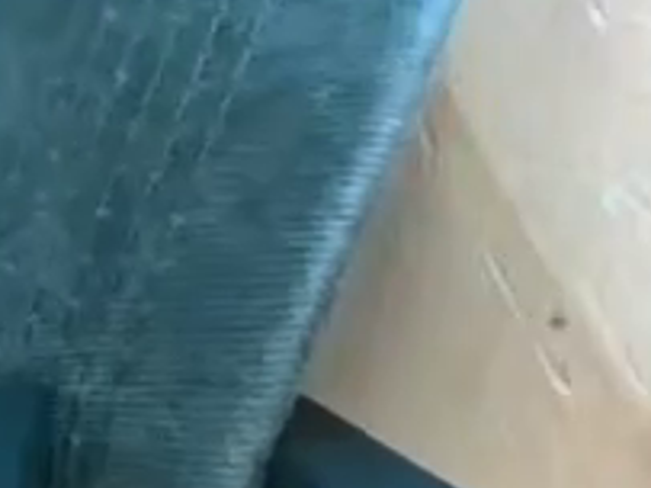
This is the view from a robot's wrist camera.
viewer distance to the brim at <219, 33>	10 cm.
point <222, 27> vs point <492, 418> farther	Point <492, 418>.
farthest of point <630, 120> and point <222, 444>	Point <630, 120>.
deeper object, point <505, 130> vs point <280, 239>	Point <505, 130>.
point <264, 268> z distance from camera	9 cm.
